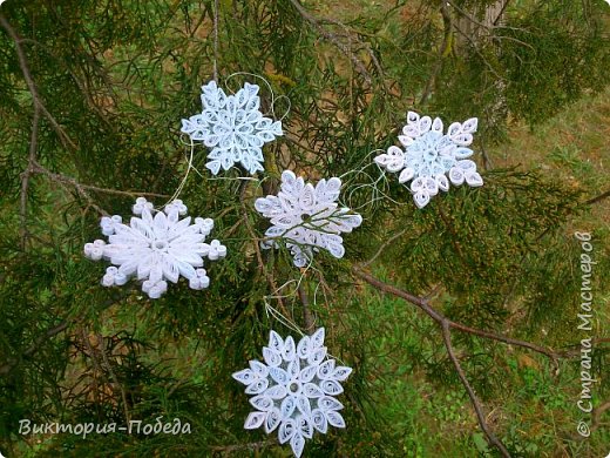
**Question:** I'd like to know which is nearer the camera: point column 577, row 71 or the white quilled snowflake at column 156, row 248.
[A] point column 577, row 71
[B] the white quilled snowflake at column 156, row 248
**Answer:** B

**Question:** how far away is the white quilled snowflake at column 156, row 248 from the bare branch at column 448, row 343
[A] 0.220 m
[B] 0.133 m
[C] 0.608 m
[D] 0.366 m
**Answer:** A

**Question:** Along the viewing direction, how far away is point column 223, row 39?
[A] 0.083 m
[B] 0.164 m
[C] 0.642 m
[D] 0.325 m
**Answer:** C

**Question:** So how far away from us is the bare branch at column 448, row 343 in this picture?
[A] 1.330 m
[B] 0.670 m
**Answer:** B

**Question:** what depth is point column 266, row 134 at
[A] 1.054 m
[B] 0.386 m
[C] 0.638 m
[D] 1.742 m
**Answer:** C

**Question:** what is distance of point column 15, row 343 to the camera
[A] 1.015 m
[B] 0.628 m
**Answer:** B

